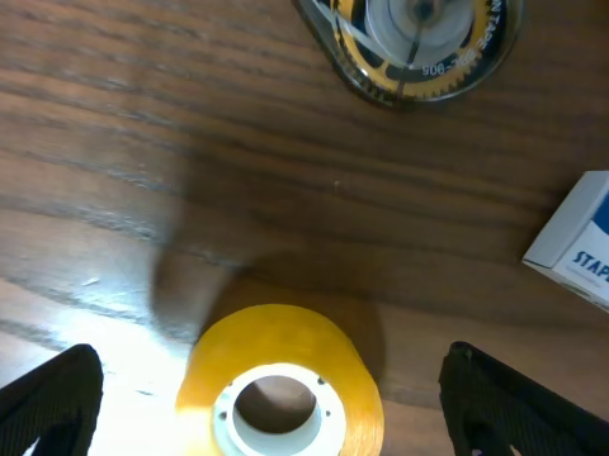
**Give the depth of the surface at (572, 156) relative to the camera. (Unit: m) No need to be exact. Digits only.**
0.13

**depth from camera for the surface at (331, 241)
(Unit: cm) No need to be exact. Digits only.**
12

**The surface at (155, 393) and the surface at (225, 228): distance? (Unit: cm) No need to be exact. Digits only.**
5

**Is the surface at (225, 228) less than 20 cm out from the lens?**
Yes

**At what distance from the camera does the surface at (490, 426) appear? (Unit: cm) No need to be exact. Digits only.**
8

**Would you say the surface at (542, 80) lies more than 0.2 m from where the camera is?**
No

